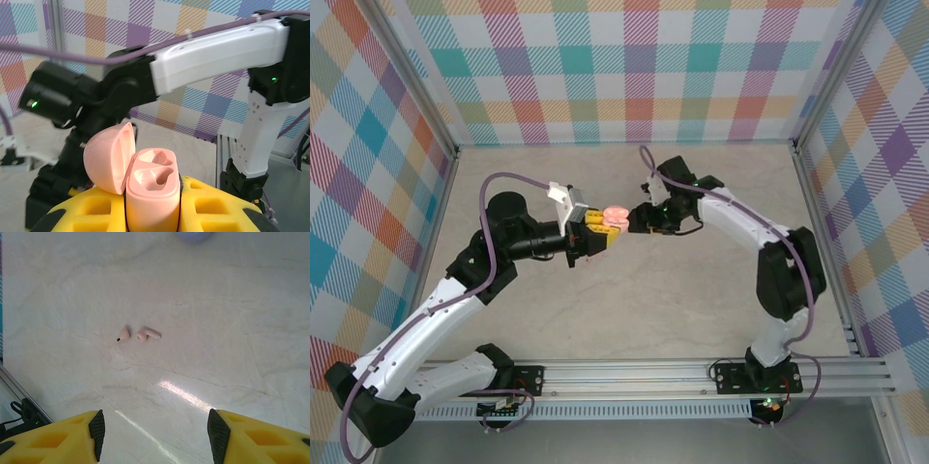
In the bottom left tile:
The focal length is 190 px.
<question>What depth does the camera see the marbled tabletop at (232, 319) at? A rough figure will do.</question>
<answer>7in.</answer>
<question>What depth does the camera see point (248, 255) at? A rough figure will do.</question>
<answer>7in.</answer>
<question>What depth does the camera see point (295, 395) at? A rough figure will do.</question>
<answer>6in.</answer>
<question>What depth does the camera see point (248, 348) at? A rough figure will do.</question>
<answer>7in.</answer>
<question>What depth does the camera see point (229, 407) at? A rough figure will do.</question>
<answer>8in.</answer>
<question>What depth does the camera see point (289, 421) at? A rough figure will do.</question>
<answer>7in.</answer>
